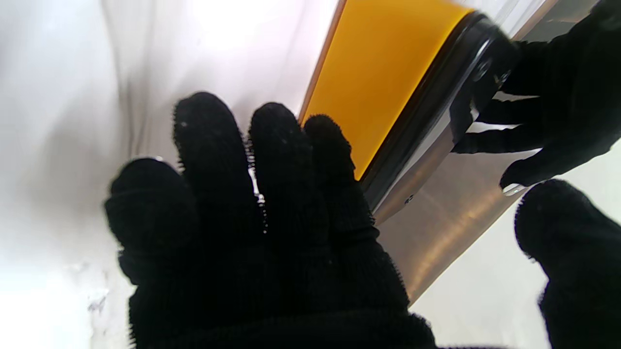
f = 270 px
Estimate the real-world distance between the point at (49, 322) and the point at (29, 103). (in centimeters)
14.3
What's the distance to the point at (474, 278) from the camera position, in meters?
0.434
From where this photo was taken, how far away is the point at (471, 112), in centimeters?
16.6
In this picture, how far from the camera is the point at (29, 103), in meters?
0.085
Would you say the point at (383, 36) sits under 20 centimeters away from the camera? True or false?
true
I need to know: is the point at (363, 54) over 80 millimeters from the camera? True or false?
true
